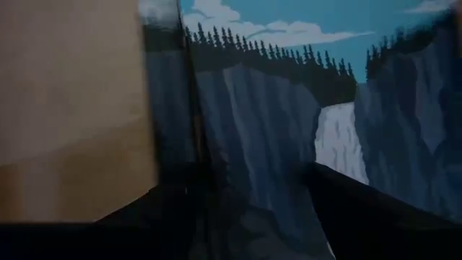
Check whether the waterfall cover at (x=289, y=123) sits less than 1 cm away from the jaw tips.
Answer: Nope.
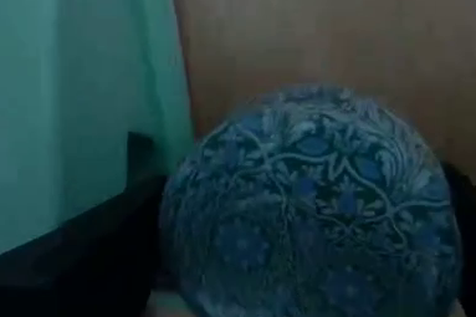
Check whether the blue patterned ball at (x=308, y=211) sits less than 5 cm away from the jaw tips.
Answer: Yep.
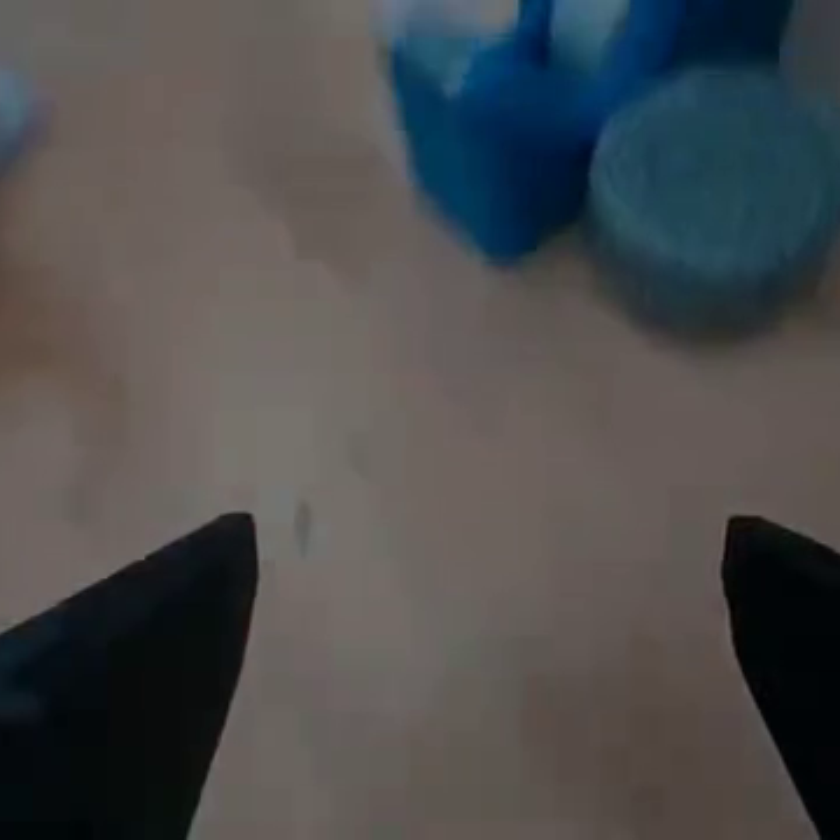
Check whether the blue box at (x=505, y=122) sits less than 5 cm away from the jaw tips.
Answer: Nope.
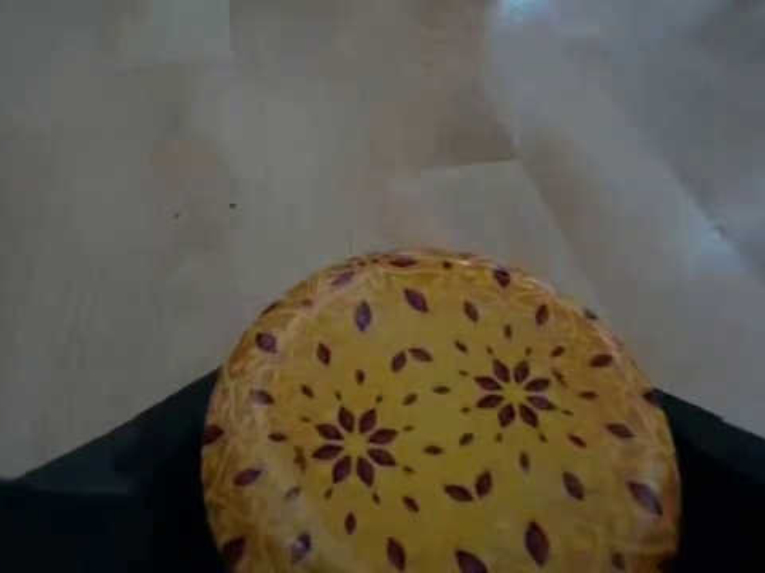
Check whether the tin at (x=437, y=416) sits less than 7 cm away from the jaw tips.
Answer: Yep.
